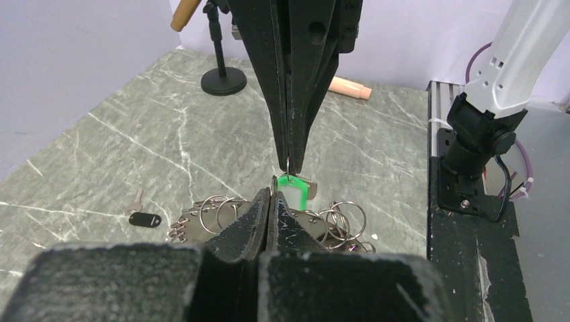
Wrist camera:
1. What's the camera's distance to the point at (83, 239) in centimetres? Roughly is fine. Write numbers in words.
Forty-two centimetres
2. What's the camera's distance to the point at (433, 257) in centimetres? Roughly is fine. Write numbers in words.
Forty centimetres
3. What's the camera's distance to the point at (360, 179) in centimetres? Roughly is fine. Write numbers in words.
Fifty centimetres
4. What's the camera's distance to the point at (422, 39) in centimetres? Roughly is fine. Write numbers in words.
Sixty-five centimetres
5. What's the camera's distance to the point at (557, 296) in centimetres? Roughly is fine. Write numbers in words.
Thirty-six centimetres
